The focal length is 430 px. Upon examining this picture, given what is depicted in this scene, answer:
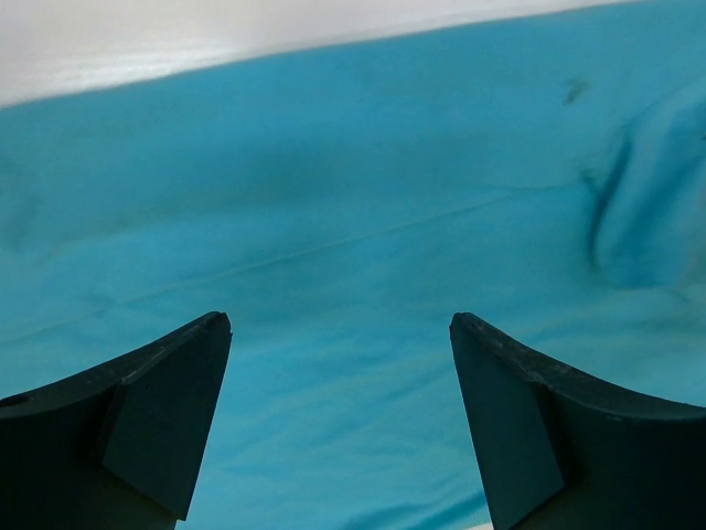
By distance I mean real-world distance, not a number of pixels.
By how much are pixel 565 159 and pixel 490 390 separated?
165 mm

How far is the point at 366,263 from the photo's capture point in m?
0.23

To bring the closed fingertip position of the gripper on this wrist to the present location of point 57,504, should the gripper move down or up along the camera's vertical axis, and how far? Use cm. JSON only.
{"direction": "down", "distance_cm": 2.1}

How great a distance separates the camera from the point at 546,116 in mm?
215

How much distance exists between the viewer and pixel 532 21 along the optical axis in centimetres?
19.8

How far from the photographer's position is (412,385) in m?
0.26

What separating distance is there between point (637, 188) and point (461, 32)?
0.13 meters

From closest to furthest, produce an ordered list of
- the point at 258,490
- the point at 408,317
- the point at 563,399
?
1. the point at 563,399
2. the point at 408,317
3. the point at 258,490

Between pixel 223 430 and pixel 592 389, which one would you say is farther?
pixel 223 430

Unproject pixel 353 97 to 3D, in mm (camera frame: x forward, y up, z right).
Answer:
(197, 79, -1)

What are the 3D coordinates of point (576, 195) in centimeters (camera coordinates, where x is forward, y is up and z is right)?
(23.6, 4.1, 12.1)

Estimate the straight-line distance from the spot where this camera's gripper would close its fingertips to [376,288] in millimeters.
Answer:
89

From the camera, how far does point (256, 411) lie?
0.25 metres

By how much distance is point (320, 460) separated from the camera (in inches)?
10.91

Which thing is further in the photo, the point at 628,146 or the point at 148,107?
the point at 628,146

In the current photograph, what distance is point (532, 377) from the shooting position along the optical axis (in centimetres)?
8.6

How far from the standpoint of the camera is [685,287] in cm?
26.6

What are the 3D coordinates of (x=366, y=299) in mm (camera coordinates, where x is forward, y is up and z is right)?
(238, -16, 6)

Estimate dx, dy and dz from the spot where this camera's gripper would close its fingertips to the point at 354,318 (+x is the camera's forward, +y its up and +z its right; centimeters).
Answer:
(9.2, -1.0, 0.5)

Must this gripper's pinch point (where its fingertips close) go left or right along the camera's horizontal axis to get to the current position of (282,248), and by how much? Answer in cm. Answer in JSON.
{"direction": "left", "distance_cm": 3.1}

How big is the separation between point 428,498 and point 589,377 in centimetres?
26.9

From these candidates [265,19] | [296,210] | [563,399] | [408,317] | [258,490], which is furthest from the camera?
[258,490]

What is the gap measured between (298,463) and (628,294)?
0.762ft

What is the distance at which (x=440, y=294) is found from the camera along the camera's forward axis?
24.4 cm

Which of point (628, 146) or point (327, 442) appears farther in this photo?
point (327, 442)

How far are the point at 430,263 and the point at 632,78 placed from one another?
5.39 inches

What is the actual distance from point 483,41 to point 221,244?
15.6 cm
